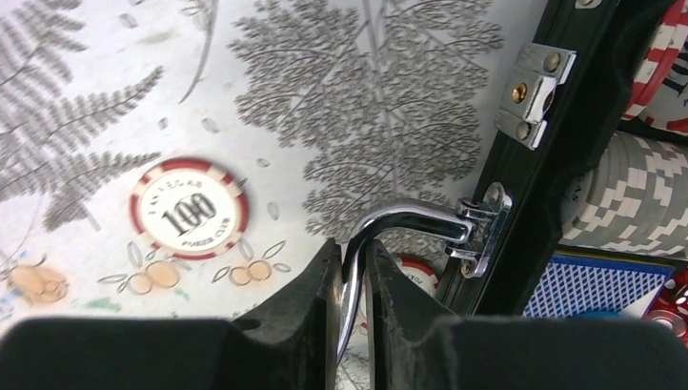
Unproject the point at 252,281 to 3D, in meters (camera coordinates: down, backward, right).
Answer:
(0.035, -0.168, -0.037)

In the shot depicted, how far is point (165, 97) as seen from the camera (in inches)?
5.20

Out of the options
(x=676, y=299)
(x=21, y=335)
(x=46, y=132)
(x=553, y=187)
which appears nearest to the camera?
(x=21, y=335)

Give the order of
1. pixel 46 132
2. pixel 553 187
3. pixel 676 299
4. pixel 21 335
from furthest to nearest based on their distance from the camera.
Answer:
pixel 676 299
pixel 46 132
pixel 553 187
pixel 21 335

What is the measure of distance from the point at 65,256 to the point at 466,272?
143 mm

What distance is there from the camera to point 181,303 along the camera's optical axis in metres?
0.17

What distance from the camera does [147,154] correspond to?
0.457ft

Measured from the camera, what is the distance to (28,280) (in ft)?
0.51

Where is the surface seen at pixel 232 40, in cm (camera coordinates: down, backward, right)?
(-4.8, -12.7, -3.4)

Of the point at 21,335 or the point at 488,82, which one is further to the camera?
the point at 488,82

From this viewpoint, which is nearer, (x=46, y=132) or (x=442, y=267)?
(x=46, y=132)

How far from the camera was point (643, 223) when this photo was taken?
0.385ft

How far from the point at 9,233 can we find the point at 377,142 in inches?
5.23

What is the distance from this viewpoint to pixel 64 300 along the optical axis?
16.0 centimetres

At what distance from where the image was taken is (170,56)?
12.7 centimetres

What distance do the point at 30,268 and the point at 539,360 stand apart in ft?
0.58

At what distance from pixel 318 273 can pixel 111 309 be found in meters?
0.11

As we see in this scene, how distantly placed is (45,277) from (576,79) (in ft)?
0.62

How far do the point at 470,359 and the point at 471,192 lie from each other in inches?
5.46

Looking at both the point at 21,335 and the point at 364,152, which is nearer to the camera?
the point at 21,335

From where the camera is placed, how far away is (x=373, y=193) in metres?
0.16

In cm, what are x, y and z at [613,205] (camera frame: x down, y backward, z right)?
(0.3, -11.2, 7.5)

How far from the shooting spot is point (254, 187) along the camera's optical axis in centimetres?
15.0
